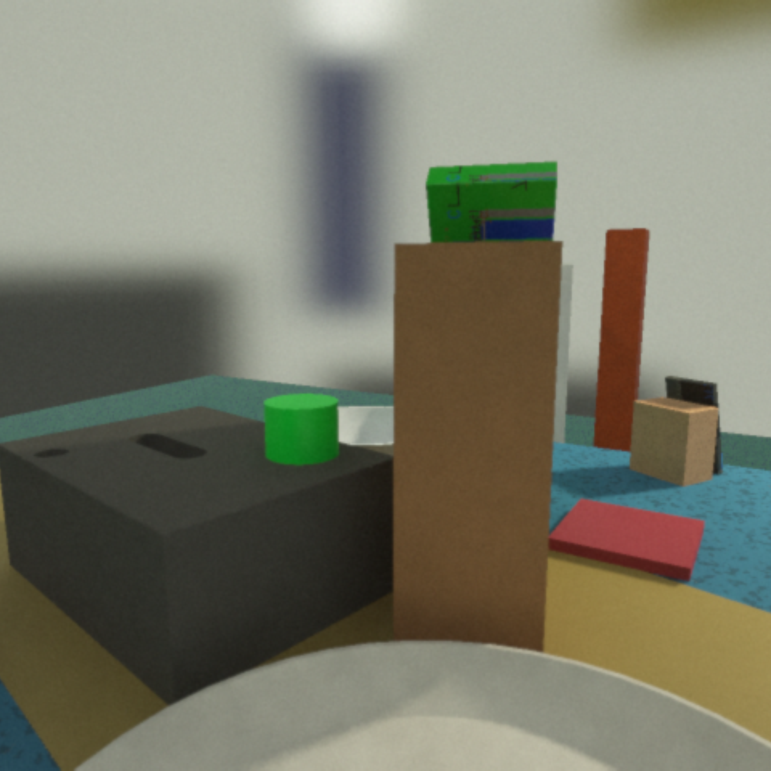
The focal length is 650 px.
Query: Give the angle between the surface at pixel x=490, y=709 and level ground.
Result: Approx. 28°.
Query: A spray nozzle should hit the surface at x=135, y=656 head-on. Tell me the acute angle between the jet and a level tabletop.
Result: Approx. 0°.
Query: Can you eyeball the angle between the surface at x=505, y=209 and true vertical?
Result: Approx. 36°.
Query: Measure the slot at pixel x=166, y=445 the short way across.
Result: Approx. 18 millimeters.
